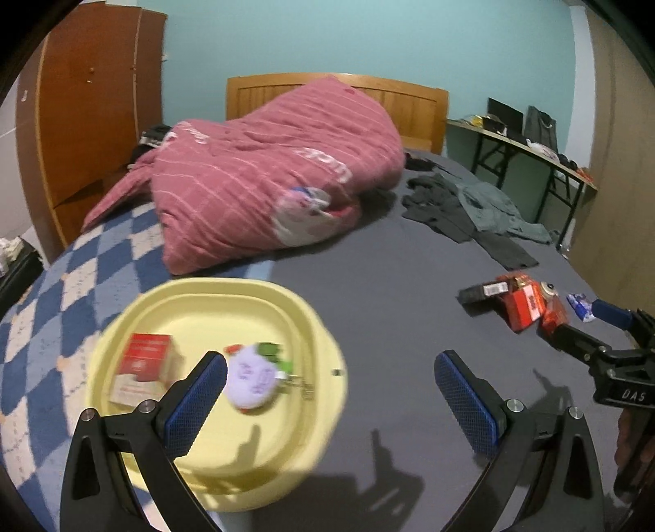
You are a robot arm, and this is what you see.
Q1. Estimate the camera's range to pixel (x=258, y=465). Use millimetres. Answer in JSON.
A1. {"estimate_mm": 156}

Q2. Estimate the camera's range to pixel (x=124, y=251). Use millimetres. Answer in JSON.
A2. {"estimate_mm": 409}

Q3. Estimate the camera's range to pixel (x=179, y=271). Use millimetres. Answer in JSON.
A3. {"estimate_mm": 350}

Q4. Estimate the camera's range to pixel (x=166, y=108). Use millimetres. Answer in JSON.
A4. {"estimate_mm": 1279}

